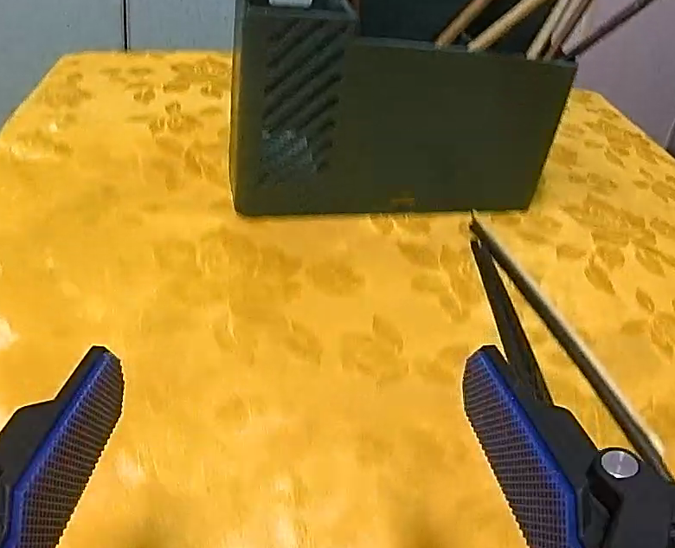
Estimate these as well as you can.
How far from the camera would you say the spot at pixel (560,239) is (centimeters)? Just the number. 34.9
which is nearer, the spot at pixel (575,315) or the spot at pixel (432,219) spot at pixel (575,315)
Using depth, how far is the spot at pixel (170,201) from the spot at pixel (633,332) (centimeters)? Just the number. 29.6
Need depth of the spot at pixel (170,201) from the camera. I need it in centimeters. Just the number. 32.1
